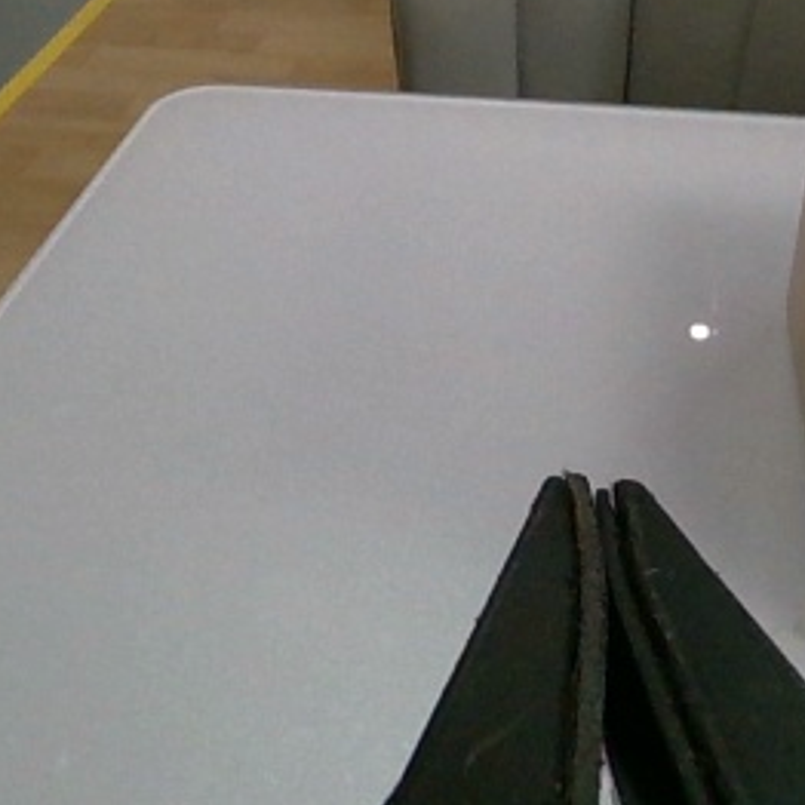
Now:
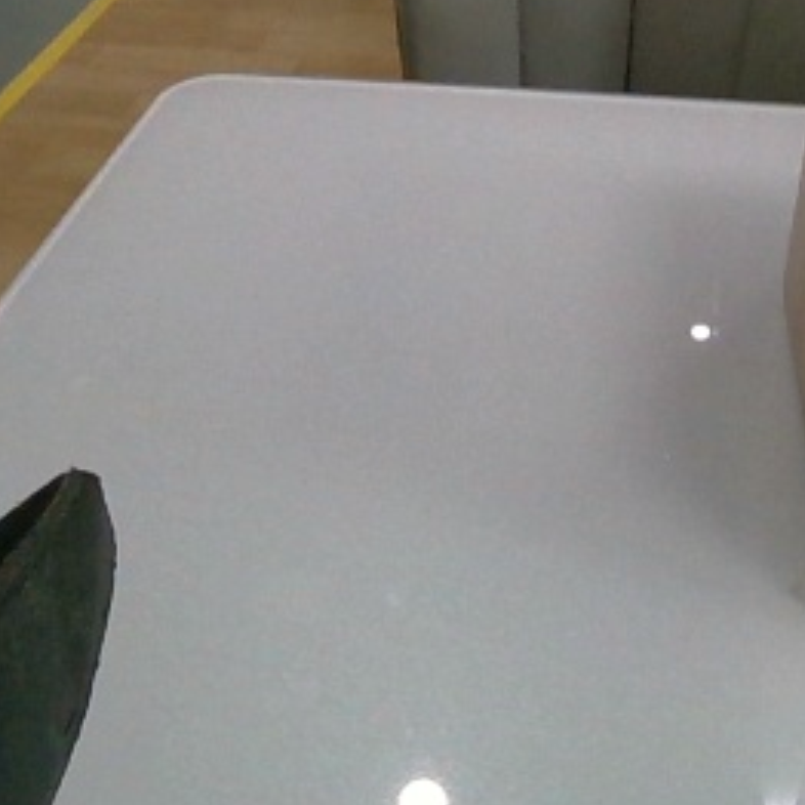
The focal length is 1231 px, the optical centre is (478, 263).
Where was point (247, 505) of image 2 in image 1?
[236, 536]
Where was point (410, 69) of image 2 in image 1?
[406, 75]
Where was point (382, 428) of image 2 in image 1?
[376, 455]
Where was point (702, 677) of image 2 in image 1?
hidden
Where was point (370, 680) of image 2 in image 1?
[362, 723]
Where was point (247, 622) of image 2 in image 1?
[235, 661]
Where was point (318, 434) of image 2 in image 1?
[309, 461]
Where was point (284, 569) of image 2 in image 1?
[274, 605]
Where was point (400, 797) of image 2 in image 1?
out of view
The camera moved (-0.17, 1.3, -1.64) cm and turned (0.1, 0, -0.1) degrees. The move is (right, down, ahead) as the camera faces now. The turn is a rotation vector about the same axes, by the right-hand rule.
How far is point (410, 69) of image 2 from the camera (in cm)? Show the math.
Same point in image 1: (406, 75)
Lens distortion: small
Corrected for the turn = (406, 75) rotated by (-0.1, 0, 0.1) degrees = (406, 77)
Disparity in y = 77 − 69 = 8 px, too small to triangulate
Estimated depth ≈ 111.6 cm
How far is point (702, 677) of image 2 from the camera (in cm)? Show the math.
Same point in image 1: hidden, so can't triangulate
Estimated depth ≈ 50.2 cm
